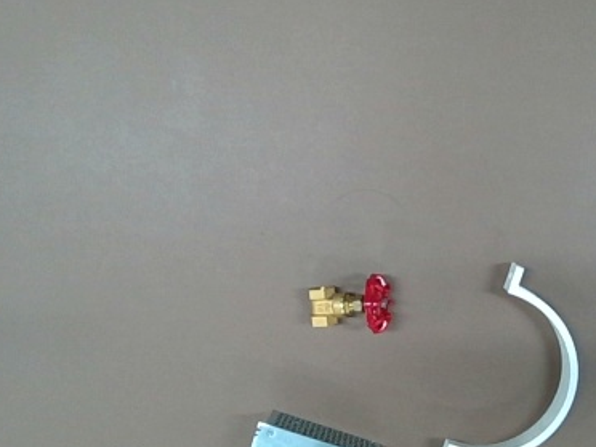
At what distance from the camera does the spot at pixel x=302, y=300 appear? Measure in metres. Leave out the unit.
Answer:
0.579
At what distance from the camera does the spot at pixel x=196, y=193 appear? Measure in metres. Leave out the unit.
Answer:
0.591
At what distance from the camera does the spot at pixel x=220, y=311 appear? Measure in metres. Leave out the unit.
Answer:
0.591
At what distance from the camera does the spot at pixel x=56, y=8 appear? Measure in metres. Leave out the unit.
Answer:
0.603
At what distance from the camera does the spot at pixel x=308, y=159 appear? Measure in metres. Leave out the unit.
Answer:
0.575
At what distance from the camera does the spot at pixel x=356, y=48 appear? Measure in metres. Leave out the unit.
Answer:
0.566
